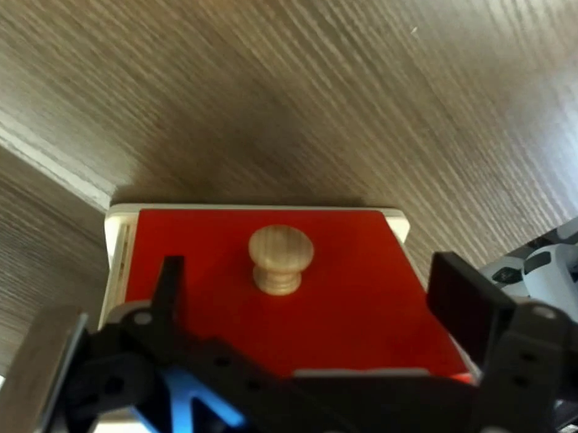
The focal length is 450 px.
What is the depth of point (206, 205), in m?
0.230
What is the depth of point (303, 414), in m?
0.074
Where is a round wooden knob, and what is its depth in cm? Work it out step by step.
Pixel: (280, 245)
Endpoints: (255, 264), (313, 254)
Apparent size = √((313 − 255)² + (264 − 254)²) = 59 px
Actual size ≈ 2.2 cm
Depth = focal length × actual size / apparent size = 450 × 2.2 / 59 = 16.8 cm
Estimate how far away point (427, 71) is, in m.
0.194
